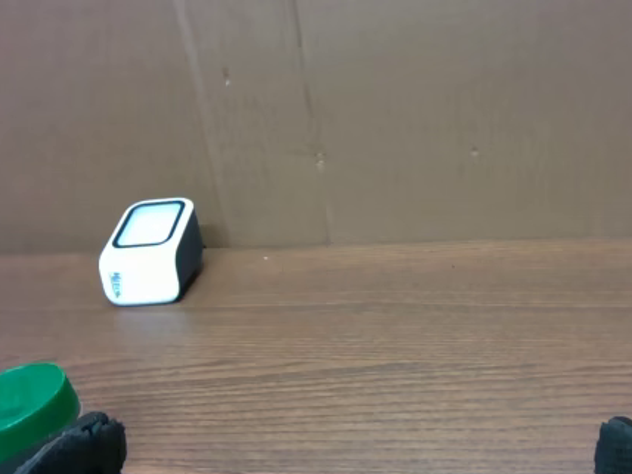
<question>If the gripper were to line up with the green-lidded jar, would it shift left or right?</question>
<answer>left</answer>
